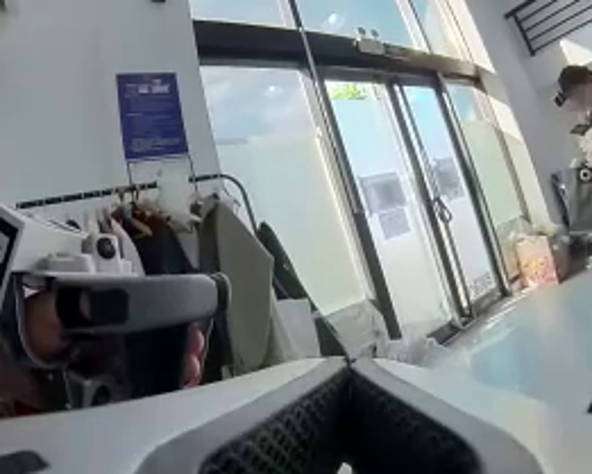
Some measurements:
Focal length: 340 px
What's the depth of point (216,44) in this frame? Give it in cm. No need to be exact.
It's roughly 201 centimeters from the lens.
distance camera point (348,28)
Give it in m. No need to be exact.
Roughly 2.80 meters.
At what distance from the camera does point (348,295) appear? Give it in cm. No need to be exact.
Roughly 233 centimeters from the viewpoint.
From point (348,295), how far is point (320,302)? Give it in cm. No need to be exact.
approx 22 centimeters
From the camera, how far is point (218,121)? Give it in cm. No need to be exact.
The depth is 209 centimeters.
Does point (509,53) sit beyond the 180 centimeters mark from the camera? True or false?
True.
